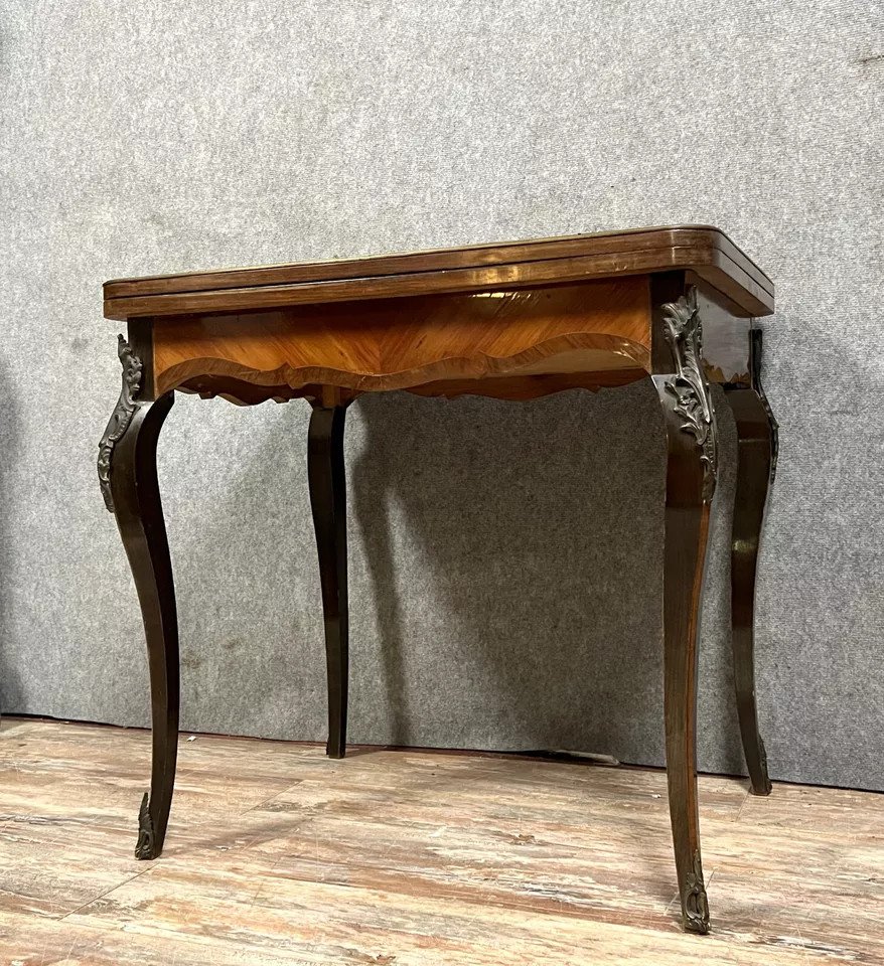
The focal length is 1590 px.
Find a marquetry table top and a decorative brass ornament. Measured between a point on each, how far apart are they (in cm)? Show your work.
Marquetry table top: at (456, 271), depth: about 187.9 cm
Decorative brass ornament: at (691, 382), depth: about 180.5 cm
Gap in the image plane: about 29.9 cm
Depth gap = 187.9 - 180.5 = 7.4 cm
Total distance = sqrt(gap in the image plane^2 + depth gap^2) = sqrt(29.9^2 + 7.4^2) = 30.8 cm
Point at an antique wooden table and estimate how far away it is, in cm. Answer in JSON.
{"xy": [461, 352], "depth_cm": 192.4}
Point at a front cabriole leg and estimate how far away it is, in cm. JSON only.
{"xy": [684, 580], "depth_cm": 183.6}
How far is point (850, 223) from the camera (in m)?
2.32
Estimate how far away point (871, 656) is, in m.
2.33
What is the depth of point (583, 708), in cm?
249.2
